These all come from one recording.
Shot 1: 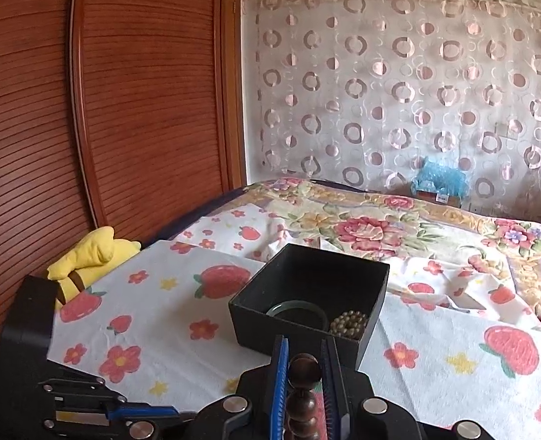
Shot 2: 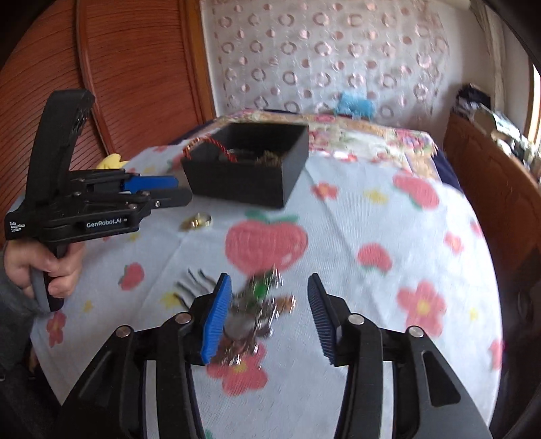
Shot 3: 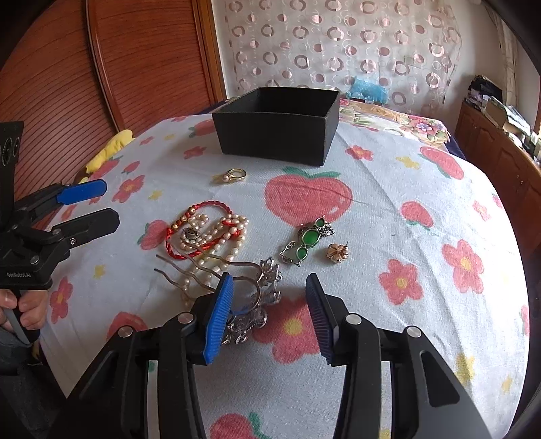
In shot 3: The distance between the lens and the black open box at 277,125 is 0.19 m.
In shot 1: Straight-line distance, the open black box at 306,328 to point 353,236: 0.89 m.
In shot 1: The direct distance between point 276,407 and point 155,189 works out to 1.14 m.
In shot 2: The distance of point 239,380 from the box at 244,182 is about 0.18 m.
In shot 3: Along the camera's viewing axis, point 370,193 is 0.18 m out.
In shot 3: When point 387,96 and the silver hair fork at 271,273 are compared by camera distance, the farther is point 387,96.
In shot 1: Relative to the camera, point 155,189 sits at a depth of 1.11 m.
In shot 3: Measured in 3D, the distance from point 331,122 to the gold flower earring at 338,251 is 0.14 m.
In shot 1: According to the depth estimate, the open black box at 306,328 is 0.24 m from the camera.
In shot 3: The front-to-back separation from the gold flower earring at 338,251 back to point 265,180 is 0.07 m.
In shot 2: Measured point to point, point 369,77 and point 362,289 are 2.04 m apart.
